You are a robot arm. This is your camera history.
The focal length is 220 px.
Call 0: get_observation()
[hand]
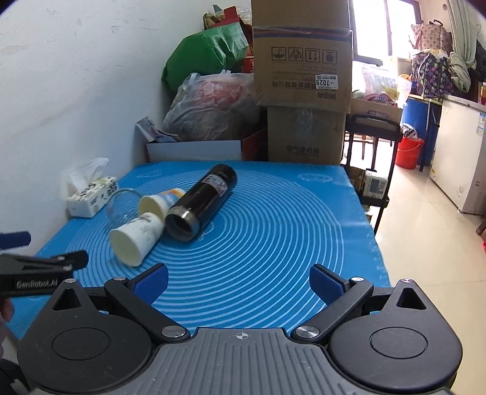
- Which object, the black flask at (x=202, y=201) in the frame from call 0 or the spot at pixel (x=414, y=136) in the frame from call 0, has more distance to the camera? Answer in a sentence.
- Between the black flask at (x=202, y=201) in the frame from call 0 and the spot at pixel (x=414, y=136) in the frame from call 0, the object deeper in the scene is the spot at pixel (x=414, y=136) in the frame from call 0.
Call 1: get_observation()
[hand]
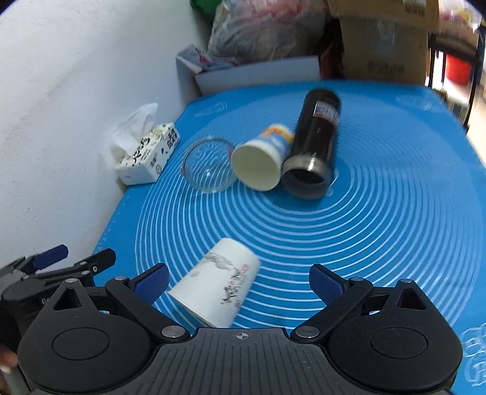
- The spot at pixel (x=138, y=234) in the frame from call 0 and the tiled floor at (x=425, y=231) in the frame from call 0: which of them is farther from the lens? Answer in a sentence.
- Ranking the spot at pixel (x=138, y=234) in the frame from call 0 and the tiled floor at (x=425, y=231) in the frame from call 0 by depth, the farther comes out as the tiled floor at (x=425, y=231) in the frame from call 0.
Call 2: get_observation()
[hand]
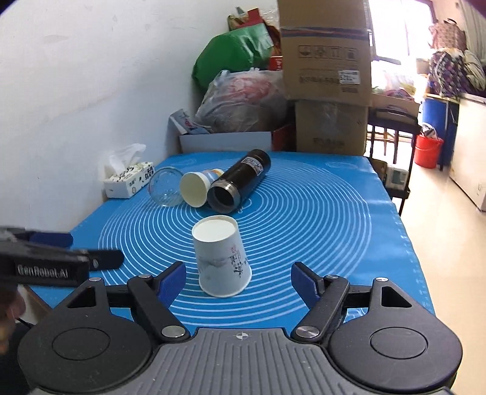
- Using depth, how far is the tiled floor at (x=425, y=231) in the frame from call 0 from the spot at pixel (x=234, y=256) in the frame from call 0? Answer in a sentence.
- The distance of the tiled floor at (x=425, y=231) in the frame from call 0 from the spot at pixel (x=234, y=256) in the frame from call 0 is about 1.311 m.
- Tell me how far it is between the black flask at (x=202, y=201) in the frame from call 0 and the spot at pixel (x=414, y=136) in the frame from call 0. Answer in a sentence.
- The segment joining the black flask at (x=202, y=201) in the frame from call 0 and the spot at pixel (x=414, y=136) in the frame from call 0 has a length of 2.305 m.
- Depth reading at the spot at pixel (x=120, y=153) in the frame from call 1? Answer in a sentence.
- The spot at pixel (x=120, y=153) in the frame from call 1 is at a depth of 0.423 m.
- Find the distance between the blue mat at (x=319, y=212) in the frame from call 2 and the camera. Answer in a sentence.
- The distance between the camera and the blue mat at (x=319, y=212) in the frame from call 2 comes out to 0.400 m.
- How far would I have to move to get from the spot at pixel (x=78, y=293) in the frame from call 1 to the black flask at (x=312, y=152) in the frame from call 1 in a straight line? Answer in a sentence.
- The segment joining the spot at pixel (x=78, y=293) in the frame from call 1 and the black flask at (x=312, y=152) in the frame from call 1 has a length of 0.256 m.
